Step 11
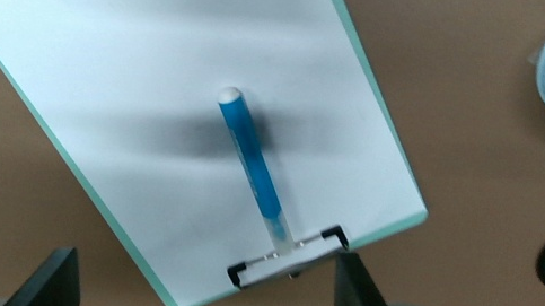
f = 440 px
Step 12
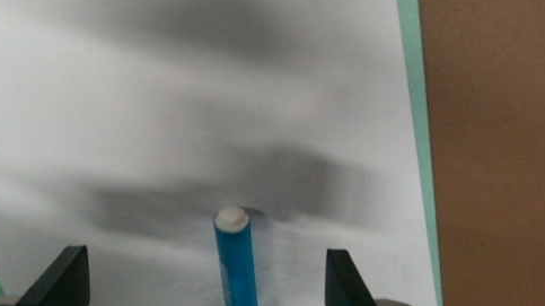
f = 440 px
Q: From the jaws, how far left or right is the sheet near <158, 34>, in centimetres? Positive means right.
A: -2.2
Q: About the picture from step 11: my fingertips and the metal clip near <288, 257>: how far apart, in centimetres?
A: 19.0
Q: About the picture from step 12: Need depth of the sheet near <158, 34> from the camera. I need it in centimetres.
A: 17.8
